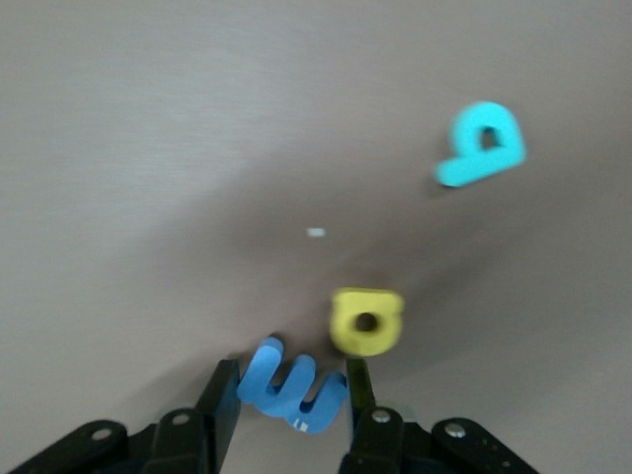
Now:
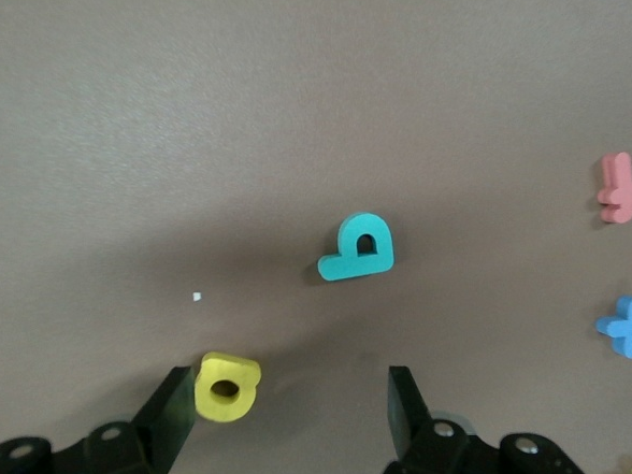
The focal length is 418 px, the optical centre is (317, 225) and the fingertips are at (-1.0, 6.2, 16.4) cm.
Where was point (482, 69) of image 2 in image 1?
out of view
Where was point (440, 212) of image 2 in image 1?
[569, 84]
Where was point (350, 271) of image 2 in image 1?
[478, 171]
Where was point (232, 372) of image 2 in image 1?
[371, 303]
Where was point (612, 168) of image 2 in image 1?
out of view
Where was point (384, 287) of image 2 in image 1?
[523, 181]
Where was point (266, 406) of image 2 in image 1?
[413, 334]
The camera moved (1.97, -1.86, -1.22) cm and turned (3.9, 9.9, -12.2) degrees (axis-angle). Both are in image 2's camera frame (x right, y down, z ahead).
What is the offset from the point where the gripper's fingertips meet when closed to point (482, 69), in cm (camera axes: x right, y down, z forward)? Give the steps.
Match in image 1: out of view, so can't triangulate
Depth ≈ 18.6 cm
Right of the camera = (x − centre x) × depth / focal length = (482 − 317) × 18.6 / 418 = 7.3 cm
Down from the camera = (y − centre y) × depth / focal length = (69 − 225) × 18.6 / 418 = -6.9 cm
Offset = (right, down, depth) − fingertips = (7.3, -6.9, 18.6) − (-1.0, 6.2, 16.4) = (8.3, -13.1, 2.2) cm
Between the fingers? no
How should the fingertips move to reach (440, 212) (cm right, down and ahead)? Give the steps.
Match in image 1: (569, 84)
Lens distortion: small
Corrected for the turn = (569, 84) rotated by (-3.9, -9.9, 12.2) degrees = (495, 169)
Parallax in x = 495 − 440 = 55 px
Pixels from centre = 495 − 317 = 178 px
Depth = (focal length × move right − pixels from centre × move ahead) / parallax = (418 × 1.97 − 178 × (-1.22)) / 55 = (823.46 − (-217.16)) / 55 = 1040.62 / 55 = 18.9 cm
Right of the camera = (x − centre x) × depth / focal length = (440 − 317) × 18.9 / 418 = 5.6 cm
Down from the camera = (y − centre y) × depth / focal length = (212 − 225) × 18.9 / 418 = -0.6 cm
Offset = (right, down, depth) − fingertips = (5.6, -0.6, 18.9) − (-1.0, 6.2, 16.4) = (6.6, -6.8, 2.5) cm
Between the fingers? no
